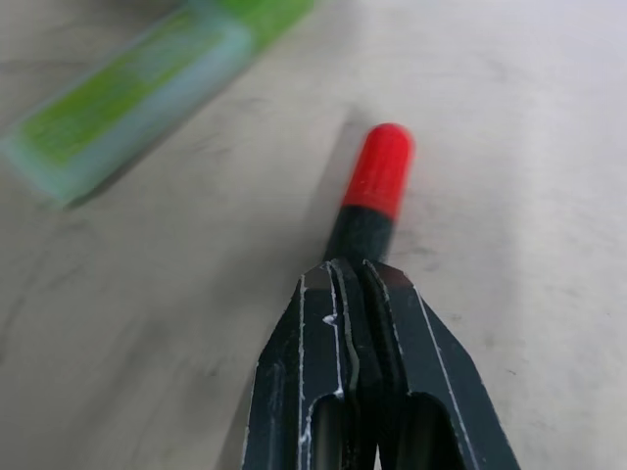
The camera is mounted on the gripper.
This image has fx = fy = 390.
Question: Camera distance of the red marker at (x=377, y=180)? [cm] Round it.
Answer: That's 10 cm.

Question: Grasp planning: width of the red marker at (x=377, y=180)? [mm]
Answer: 16 mm

